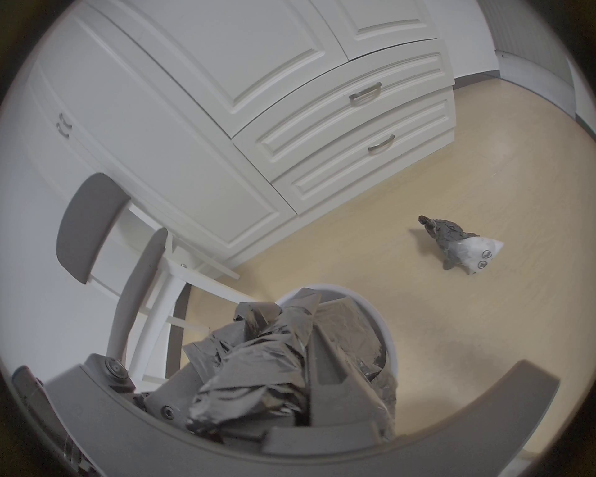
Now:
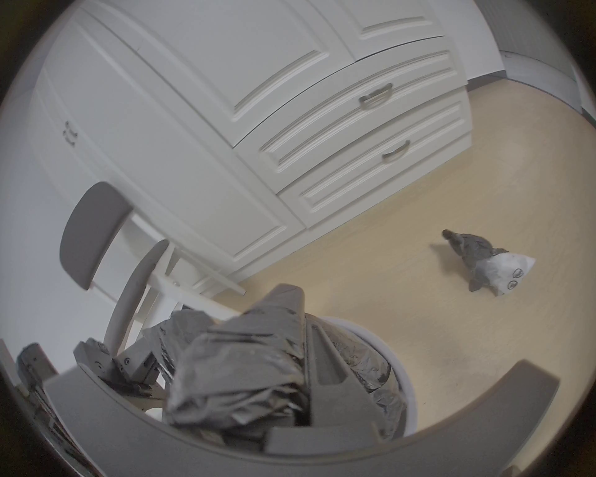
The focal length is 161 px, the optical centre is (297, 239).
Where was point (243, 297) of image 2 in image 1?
[238, 282]
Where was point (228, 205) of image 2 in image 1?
[225, 193]
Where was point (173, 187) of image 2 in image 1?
[171, 176]
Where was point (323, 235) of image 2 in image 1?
[313, 221]
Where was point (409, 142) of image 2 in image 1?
[394, 136]
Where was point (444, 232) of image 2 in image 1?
[420, 218]
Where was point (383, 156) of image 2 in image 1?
[369, 149]
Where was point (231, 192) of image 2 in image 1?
[228, 180]
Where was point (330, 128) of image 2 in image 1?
[322, 123]
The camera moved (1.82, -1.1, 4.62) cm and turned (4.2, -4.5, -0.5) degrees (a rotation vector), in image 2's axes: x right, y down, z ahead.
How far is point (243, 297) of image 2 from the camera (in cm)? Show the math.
Match in image 1: (238, 282)
Lens distortion: small
Corrected for the turn = (238, 282) rotated by (-4.2, 4.5, 0.5) degrees = (250, 293)
Parallax in x = 250 - 243 = 7 px, too small to triangulate
Depth ≈ 72.1 cm
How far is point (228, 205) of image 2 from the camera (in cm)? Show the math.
Match in image 1: (225, 193)
Lens distortion: too large to triangulate
Depth ≈ 50.0 cm
